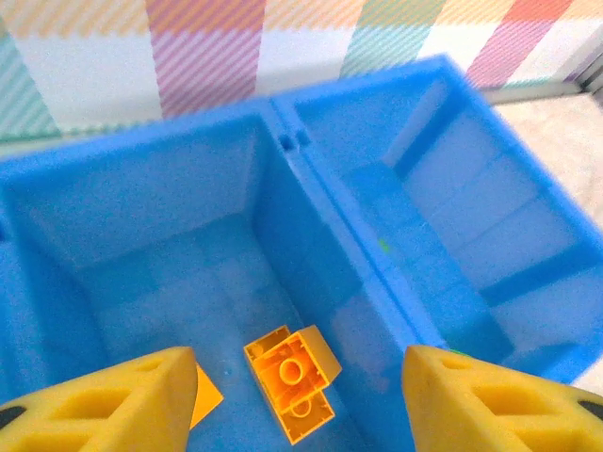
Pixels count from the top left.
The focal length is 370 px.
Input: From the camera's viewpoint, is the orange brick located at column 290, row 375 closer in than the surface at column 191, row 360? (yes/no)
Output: No.
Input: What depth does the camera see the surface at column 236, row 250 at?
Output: About 28.8 centimetres.
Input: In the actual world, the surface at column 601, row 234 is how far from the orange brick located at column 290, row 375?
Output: About 20.8 centimetres.
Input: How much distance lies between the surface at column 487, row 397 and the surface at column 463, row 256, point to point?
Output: About 27.1 centimetres.
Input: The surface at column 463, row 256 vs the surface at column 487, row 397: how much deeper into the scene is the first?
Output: About 24.8 centimetres.
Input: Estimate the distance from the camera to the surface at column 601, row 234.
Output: About 22.7 centimetres.
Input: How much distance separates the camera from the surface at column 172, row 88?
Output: About 32.1 centimetres.
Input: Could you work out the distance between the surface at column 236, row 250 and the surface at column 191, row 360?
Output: About 20.0 centimetres.
